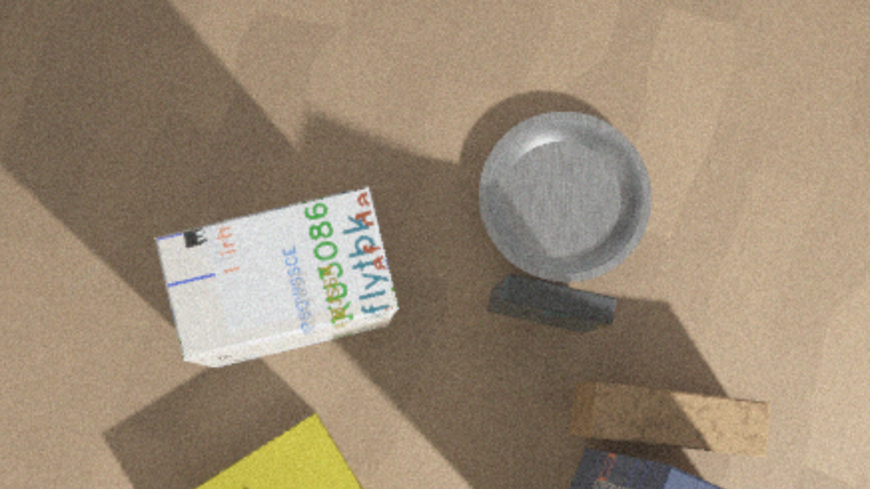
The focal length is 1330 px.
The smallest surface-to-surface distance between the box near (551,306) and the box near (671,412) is 19 millimeters.
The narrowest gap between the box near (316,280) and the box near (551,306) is 38 millimeters.
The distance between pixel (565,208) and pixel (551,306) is 70 millimeters.
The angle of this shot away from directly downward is 8 degrees.
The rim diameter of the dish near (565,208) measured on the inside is 59 millimeters.
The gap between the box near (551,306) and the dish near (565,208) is 6 millimeters.
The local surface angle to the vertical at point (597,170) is 89 degrees.
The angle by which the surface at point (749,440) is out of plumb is 90 degrees.
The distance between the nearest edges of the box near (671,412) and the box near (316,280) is 74 millimeters.
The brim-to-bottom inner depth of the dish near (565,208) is 8 millimeters.
